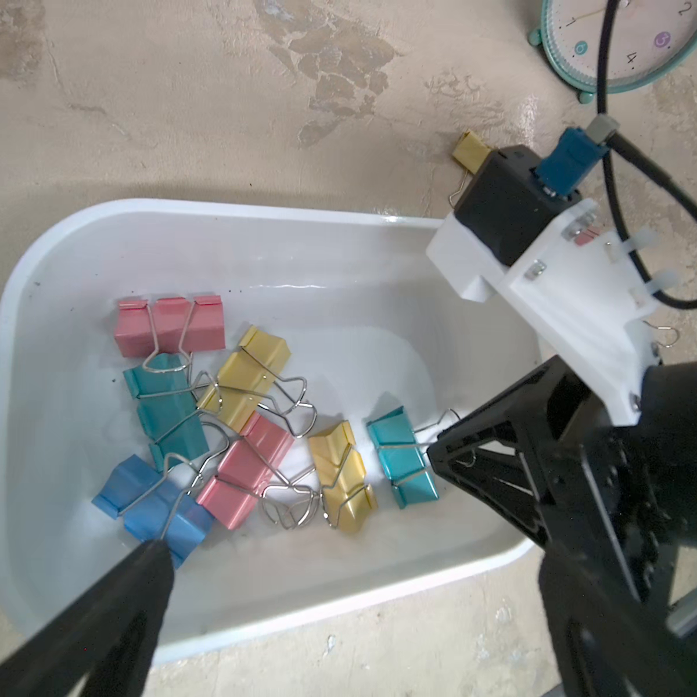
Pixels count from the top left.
<question>Side offset from my fingertips to the storage box at pixel x=4, y=360?
(A) right by 119mm (B) left by 119mm</question>
<answer>B</answer>
<question>Distance the end effector must still advance to draw even with the storage box at pixel x=4, y=360?
(A) 50mm (B) 71mm</question>
<answer>A</answer>
<question>up or down in the cam view to aim at the storage box at pixel x=4, y=360
(A) down (B) up</question>
<answer>B</answer>
